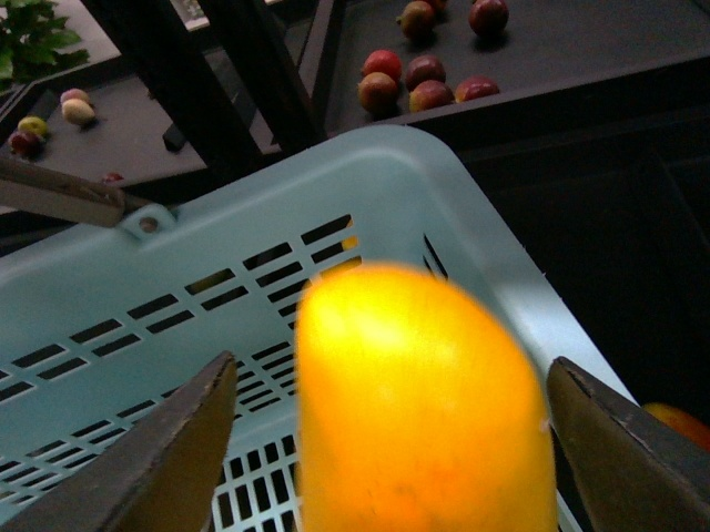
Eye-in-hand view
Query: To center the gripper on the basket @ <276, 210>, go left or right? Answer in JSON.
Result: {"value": "left"}
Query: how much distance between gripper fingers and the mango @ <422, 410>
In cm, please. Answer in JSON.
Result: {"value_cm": 1.5}
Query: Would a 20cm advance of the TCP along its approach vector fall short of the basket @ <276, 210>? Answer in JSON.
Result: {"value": false}
